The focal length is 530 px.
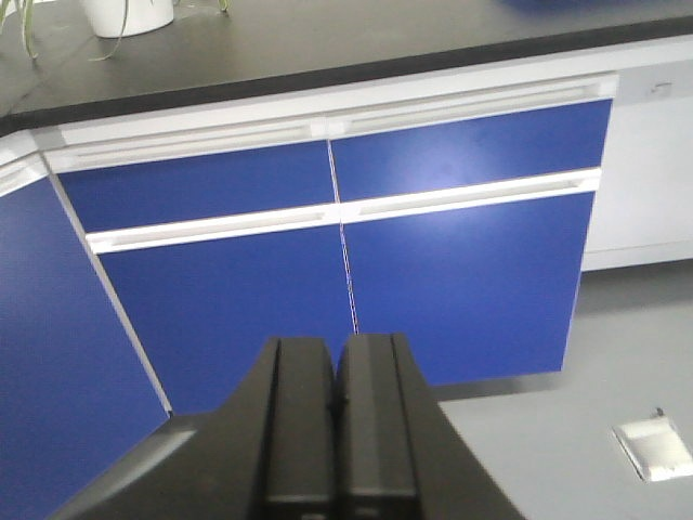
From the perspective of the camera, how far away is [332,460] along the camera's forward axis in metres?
0.082

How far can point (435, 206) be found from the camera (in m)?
0.823

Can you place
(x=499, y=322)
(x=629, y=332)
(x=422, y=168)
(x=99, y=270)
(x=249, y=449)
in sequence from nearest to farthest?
(x=249, y=449)
(x=422, y=168)
(x=99, y=270)
(x=499, y=322)
(x=629, y=332)

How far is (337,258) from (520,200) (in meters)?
0.299

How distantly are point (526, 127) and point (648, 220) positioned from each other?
0.700m

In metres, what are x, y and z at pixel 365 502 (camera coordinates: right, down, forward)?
(0.004, 0.036, 0.073)

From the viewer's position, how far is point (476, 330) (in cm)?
98.9

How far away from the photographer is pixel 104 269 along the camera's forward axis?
0.876m

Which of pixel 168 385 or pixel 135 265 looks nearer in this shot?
pixel 135 265

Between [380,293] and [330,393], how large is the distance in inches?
32.61

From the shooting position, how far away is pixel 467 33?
0.695 meters

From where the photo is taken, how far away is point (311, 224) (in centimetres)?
83.3

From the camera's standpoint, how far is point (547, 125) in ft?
2.463

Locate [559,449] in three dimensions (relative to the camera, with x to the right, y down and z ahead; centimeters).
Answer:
(42.6, 40.5, 103.6)

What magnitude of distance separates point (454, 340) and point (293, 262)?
35.1cm

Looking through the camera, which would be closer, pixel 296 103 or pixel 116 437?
pixel 296 103

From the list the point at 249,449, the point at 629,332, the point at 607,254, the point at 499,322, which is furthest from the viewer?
the point at 607,254

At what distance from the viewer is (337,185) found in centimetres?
79.3

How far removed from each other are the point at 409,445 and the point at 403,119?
682 mm

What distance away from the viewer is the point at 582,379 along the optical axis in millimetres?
1153

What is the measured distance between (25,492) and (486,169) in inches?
36.83

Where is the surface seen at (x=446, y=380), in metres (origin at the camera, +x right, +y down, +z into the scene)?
(0.218, 0.284, 1.069)

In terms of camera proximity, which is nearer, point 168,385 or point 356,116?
point 356,116
